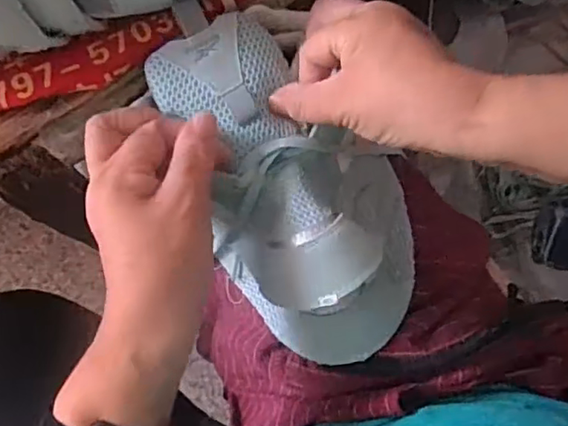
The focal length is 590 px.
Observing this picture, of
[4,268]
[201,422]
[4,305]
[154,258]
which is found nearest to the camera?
[154,258]

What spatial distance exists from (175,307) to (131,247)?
0.120ft

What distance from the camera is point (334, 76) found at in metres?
0.319

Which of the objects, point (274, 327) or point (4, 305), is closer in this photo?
point (274, 327)

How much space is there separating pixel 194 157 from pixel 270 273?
87mm

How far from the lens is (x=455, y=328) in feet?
1.173

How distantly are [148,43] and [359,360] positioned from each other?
0.240 meters

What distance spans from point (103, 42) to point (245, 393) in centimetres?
26.8

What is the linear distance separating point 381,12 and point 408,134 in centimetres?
6.9

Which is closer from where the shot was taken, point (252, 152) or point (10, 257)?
point (252, 152)

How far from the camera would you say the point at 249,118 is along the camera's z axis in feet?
1.144

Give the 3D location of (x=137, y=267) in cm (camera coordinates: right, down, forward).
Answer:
(-7.1, 2.6, 28.7)

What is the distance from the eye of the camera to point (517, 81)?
0.913 feet

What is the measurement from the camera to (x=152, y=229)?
29.2 cm

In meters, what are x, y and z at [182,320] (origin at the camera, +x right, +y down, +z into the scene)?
(-0.051, 0.054, 0.297)

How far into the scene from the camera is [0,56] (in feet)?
1.204

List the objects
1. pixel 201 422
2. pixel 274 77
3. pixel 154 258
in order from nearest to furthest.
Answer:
pixel 154 258
pixel 274 77
pixel 201 422

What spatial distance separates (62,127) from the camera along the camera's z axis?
1.278 ft

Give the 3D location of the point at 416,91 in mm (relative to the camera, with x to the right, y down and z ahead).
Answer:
(66, -61, 292)

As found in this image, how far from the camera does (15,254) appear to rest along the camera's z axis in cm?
83.5

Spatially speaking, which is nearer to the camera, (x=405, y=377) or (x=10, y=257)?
(x=405, y=377)

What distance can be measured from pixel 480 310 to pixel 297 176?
144mm

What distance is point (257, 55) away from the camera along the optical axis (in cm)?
36.0
